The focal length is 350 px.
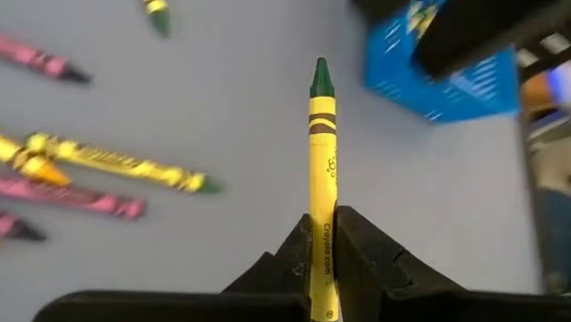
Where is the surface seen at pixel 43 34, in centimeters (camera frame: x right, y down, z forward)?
(-12.0, -6.3, 16.8)

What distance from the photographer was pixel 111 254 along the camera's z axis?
156 millimetres

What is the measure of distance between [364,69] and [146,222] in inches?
7.74

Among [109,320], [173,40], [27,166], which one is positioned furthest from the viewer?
[173,40]

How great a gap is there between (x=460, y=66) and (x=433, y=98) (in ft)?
0.566

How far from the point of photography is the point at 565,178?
2195mm

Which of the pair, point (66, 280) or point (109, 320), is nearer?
point (109, 320)

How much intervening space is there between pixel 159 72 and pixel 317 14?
138 millimetres

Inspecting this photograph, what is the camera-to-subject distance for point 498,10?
0.320ft

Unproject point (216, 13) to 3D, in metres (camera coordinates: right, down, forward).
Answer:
(-0.044, -0.095, 0.223)

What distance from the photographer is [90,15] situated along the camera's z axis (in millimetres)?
182

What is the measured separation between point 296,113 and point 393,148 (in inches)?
3.46

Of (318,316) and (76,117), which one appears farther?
(76,117)

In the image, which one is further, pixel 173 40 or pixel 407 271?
pixel 173 40

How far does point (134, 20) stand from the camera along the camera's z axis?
19.4 cm

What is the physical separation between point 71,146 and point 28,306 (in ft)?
0.225

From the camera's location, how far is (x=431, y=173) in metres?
0.284

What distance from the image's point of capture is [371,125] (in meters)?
0.265

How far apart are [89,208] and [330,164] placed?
0.375ft

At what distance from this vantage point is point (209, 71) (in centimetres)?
20.9

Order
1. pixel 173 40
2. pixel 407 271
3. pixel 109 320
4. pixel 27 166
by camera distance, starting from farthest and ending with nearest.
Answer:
pixel 173 40
pixel 27 166
pixel 407 271
pixel 109 320

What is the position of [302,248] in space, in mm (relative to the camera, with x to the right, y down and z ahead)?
(4, 19, 76)

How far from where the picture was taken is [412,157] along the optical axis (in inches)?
10.94
